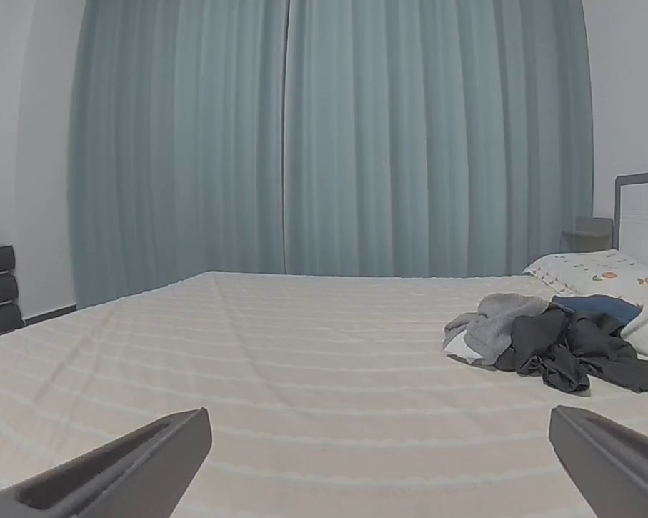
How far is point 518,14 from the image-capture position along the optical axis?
62.66 inches

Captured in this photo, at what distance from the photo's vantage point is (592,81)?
1.518 m

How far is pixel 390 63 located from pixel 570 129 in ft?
3.452

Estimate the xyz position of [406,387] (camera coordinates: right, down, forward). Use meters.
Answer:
(0.138, 0.225, 0.615)

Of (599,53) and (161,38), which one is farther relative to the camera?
(161,38)

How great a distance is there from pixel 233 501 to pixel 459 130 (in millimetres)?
1861

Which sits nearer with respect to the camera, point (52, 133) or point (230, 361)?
point (230, 361)

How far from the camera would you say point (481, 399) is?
0.549 meters

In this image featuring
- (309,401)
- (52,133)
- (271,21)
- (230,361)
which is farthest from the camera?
(52,133)

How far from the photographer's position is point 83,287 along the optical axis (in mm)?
2472

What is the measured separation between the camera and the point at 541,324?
0.639 metres

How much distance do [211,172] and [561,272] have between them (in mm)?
1871

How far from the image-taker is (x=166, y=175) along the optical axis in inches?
86.21

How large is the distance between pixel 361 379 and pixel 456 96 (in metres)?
1.642

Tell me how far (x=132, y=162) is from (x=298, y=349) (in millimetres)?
2030

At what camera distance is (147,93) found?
2.161m

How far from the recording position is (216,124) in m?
2.064

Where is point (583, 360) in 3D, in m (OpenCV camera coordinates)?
(0.495, 0.207, 0.600)

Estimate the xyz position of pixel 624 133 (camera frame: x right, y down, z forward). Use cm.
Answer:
(135.4, -56.0, 128.2)

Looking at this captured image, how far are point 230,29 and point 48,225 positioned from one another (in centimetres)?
177.1

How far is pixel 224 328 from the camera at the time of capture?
3.179 feet

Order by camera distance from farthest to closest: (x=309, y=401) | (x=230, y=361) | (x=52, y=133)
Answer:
(x=52, y=133)
(x=230, y=361)
(x=309, y=401)
